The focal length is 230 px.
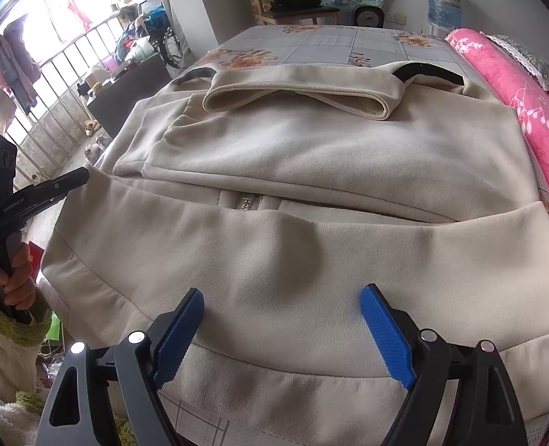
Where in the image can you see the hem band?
(268, 380)

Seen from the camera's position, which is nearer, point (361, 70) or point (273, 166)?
point (273, 166)

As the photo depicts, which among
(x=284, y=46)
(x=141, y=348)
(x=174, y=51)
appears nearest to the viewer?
(x=141, y=348)

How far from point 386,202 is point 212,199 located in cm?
11.7

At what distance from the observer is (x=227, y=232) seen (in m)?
0.14

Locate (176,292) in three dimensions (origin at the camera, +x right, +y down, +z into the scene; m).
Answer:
(-0.060, 0.042, 0.128)

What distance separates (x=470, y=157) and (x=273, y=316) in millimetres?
183

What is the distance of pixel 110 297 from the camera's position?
132 mm

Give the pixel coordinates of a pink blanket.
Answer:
(539, 132)

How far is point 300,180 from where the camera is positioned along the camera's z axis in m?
0.14

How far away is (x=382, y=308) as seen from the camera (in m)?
0.09

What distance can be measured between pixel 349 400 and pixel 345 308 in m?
0.05

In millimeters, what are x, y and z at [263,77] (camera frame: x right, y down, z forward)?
(-12, -146, 200)

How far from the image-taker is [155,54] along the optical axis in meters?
1.01

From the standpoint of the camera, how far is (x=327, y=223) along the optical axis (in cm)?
13.2

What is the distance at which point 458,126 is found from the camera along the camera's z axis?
14.9 centimetres

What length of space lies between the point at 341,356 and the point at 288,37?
56.4 cm

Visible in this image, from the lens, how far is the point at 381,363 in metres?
0.09

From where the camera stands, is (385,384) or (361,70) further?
(361,70)
